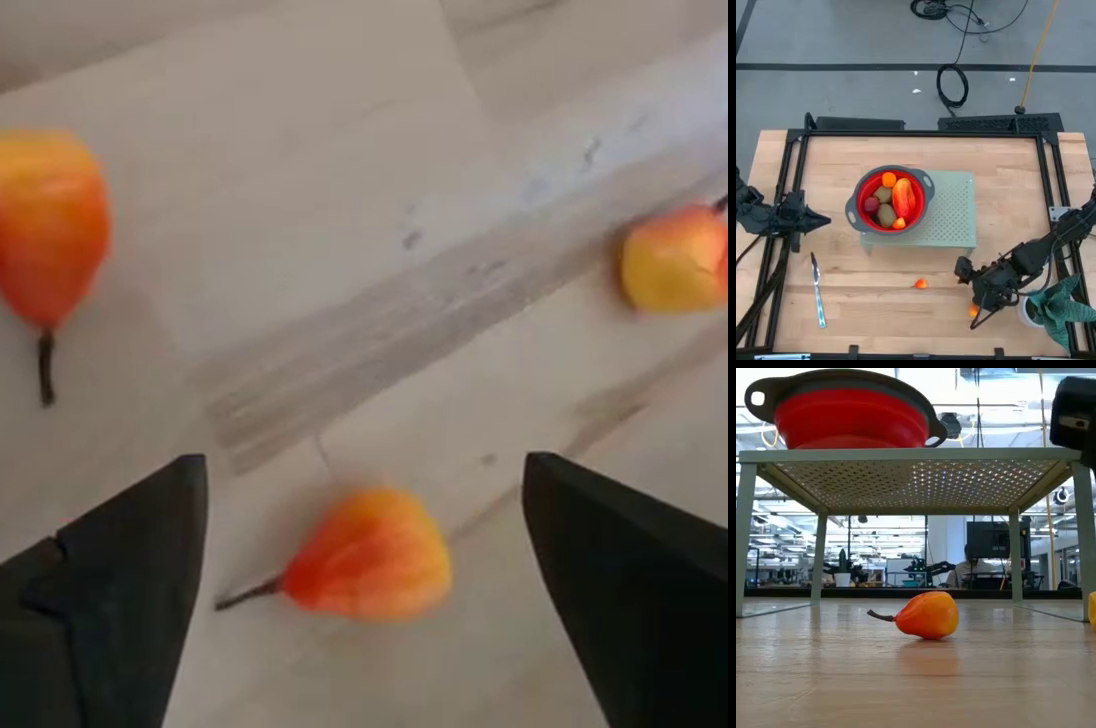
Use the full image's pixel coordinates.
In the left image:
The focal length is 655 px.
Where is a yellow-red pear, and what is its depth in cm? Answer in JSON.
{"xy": [681, 258], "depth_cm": 17.0}
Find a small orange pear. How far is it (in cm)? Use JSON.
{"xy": [362, 557], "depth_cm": 13.7}
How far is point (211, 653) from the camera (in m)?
0.146
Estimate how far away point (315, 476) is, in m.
0.156
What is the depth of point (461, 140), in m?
0.167
